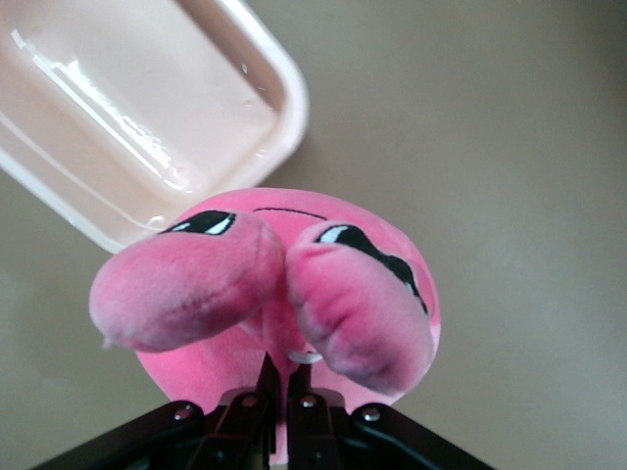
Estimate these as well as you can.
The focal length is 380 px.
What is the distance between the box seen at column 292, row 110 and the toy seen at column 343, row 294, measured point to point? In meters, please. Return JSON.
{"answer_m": 0.239}

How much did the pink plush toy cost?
The photo doesn't show what the plush toy cost, so I can't tell.

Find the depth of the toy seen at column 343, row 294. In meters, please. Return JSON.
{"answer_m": 0.113}

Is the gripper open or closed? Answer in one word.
Closed

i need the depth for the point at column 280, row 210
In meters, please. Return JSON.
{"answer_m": 0.173}

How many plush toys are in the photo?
Just one

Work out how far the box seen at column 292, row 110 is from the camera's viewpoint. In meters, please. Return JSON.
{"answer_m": 0.316}

